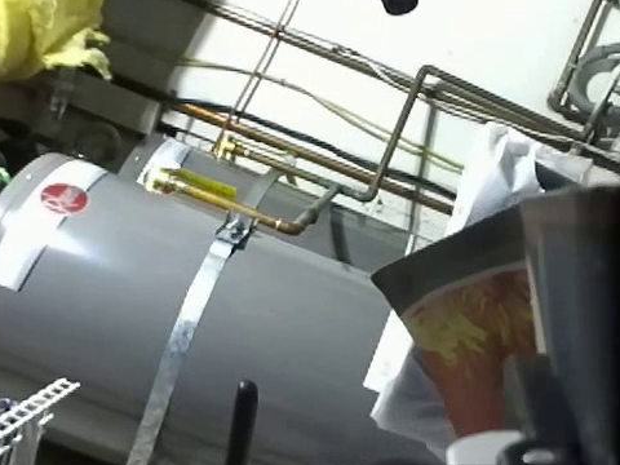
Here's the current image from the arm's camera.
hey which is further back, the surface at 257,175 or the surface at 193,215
surface at 257,175

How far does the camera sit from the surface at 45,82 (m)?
2.47

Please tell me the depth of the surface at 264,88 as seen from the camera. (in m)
2.54

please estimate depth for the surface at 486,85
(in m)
2.47

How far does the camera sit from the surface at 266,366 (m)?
1.48

